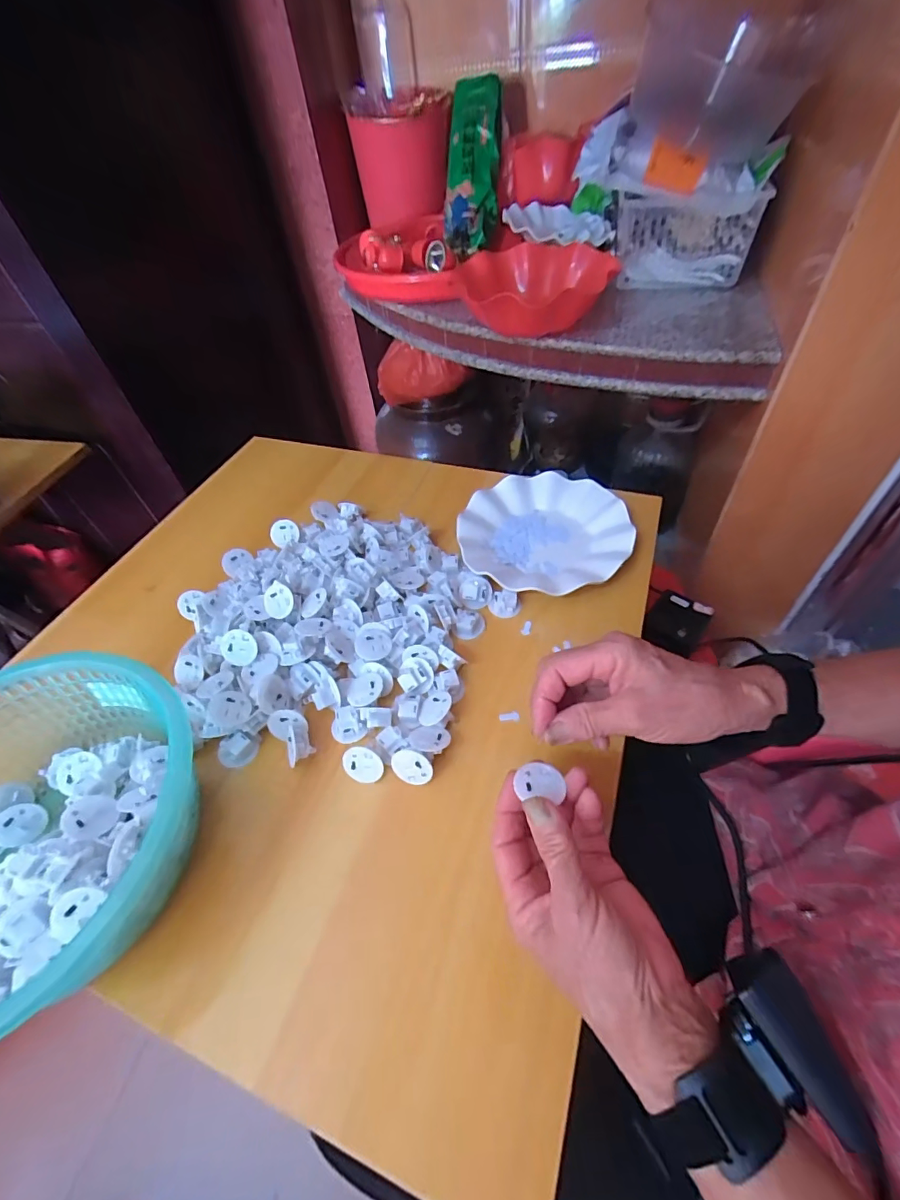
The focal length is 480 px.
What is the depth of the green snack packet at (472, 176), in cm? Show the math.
Edge pixels: (477, 76), (469, 255)
True size ≈ 30.5 cm
Size in pixels = √((477 − 469)² + (255 − 76)²) = 179 px
Depth = focal length × true size ÷ size in pixels = 480 × 30.5 ÷ 179 = 81.8 cm
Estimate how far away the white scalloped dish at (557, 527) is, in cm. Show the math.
Edge pixels: (455, 531), (635, 531)
True size ≈ 19.8 cm
Size in pixels = 635 − 455 = 180 px
Depth = focal length × true size ÷ size in pixels = 480 × 19.8 ÷ 180 = 52.8 cm
